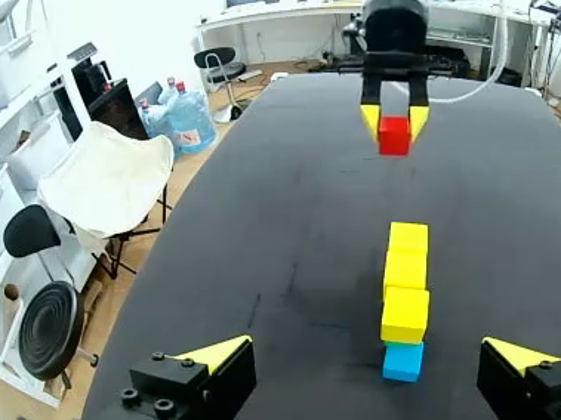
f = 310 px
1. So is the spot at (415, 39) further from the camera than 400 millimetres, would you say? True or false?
false
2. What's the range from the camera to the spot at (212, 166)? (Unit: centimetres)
53 centimetres, roughly.
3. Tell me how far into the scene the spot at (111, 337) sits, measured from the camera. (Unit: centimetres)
About 33 centimetres from the camera.
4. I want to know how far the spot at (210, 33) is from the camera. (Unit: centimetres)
I'd say 281 centimetres.
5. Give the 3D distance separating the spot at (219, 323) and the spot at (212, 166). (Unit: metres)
~0.29 metres
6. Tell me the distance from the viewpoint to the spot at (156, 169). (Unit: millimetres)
Somewhere near 1297 millimetres.
